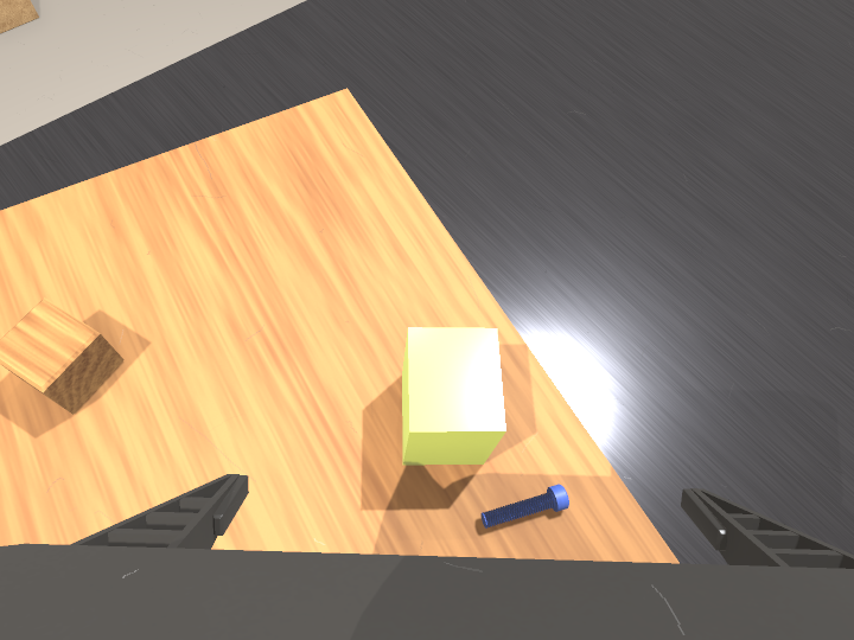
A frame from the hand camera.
sideways move needed to align with the cube located at (58, 354)?
[A] right by 13.9 cm
[B] left by 13.9 cm
[B] left by 13.9 cm
Determine the left-right offset of the bolt located at (528, 506) from the fingertips.
[A] left by 2.9 cm
[B] right by 2.9 cm
[B] right by 2.9 cm
Tell me whether the jaws would still fall short of the bolt located at (528, 506) once pushed 5 cm along their axis.
[A] No
[B] Yes
[B] Yes
With depth held fixed, what translation aligns the gripper with the spot at pixel (323, 174)?
[A] left by 5.9 cm; down by 7.2 cm
[B] left by 5.9 cm; up by 7.2 cm
[C] right by 5.9 cm; down by 7.2 cm
[D] right by 5.9 cm; up by 7.2 cm
[B] left by 5.9 cm; up by 7.2 cm
Find the gripper-frame vertical offset from the pointing axis to the cube located at (58, 354).
up by 0.7 cm
Could you work out how far sideways the hand needs to shift to line up with the spot at pixel (322, 391)?
[A] left by 5.1 cm
[B] right by 5.1 cm
[A] left by 5.1 cm
What is the two-direction offset between the gripper axis and the spot at pixel (568, 100)?
[A] right by 6.7 cm; up by 11.3 cm
[B] right by 6.7 cm; down by 11.3 cm
[C] left by 6.7 cm; down by 11.3 cm
[D] left by 6.7 cm; up by 11.3 cm
[A] right by 6.7 cm; up by 11.3 cm
